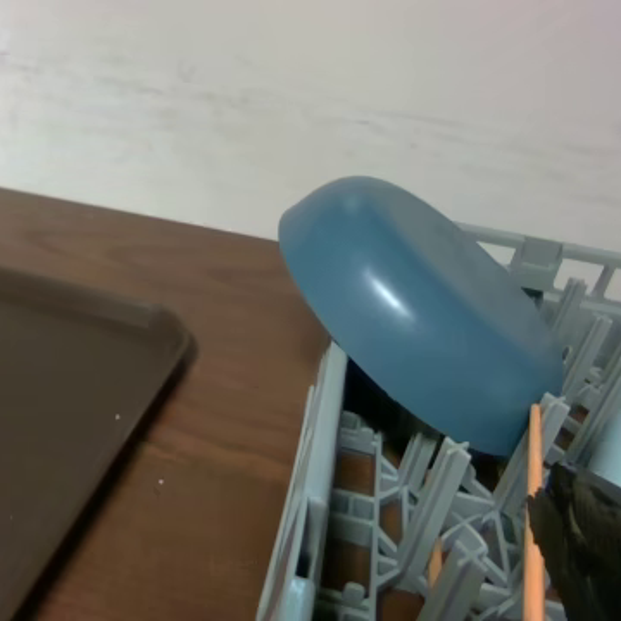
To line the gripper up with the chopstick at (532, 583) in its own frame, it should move 10.8 centimeters right and 11.6 centimeters down.
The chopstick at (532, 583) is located 17.8 centimeters from the end effector's fingertips.
